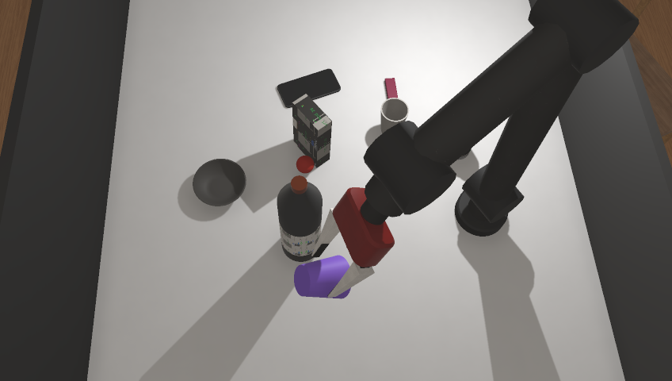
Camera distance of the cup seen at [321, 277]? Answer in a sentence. The depth is 1.01 m.
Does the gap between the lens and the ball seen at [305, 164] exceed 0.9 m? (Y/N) Y.
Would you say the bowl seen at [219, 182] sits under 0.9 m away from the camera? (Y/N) N.
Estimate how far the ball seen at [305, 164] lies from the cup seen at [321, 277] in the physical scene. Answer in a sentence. I'd say 0.45 m.
